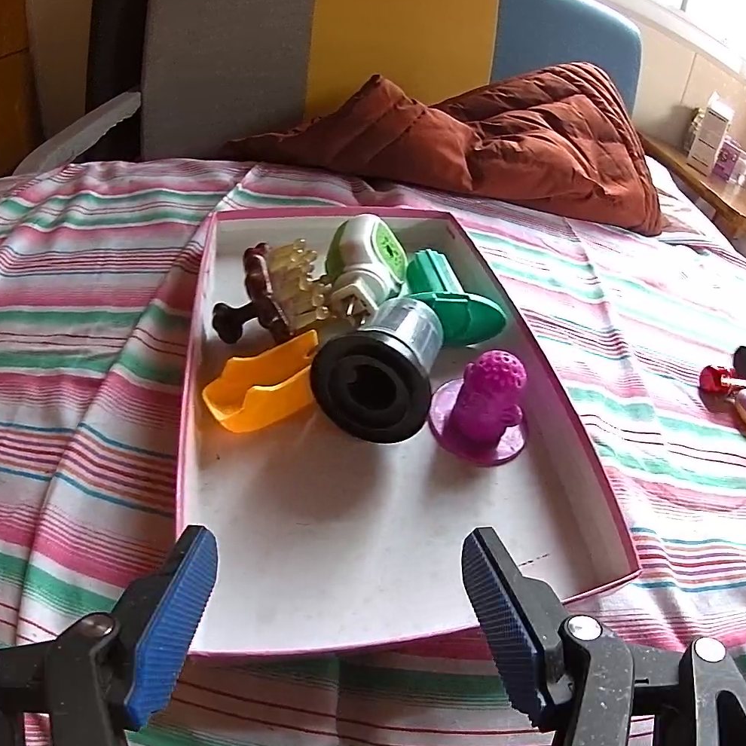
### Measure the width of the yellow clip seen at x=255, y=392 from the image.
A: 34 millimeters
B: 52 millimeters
A

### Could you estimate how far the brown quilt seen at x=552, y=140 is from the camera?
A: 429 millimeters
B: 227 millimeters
A

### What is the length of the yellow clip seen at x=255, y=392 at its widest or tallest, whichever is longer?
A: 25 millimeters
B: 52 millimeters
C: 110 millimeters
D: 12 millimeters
B

